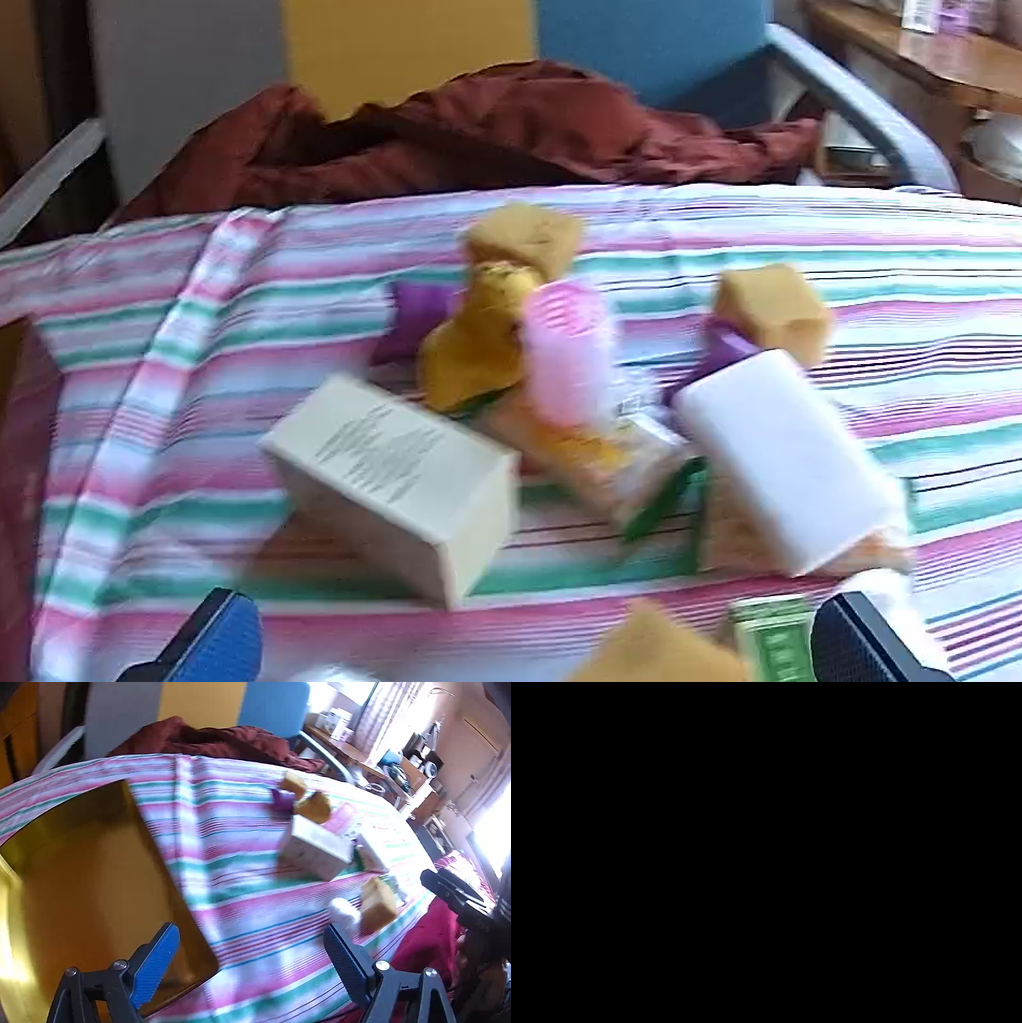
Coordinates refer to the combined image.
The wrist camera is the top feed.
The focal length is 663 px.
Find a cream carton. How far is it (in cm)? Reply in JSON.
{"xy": [395, 497], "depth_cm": 24.5}
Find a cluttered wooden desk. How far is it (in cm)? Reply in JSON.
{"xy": [969, 68], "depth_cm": 80.0}
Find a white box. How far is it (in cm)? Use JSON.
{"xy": [792, 470], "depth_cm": 25.9}
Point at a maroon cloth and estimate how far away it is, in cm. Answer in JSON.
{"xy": [475, 133], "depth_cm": 58.3}
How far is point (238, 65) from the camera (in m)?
0.884
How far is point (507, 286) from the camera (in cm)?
30.6
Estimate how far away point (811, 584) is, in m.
0.264
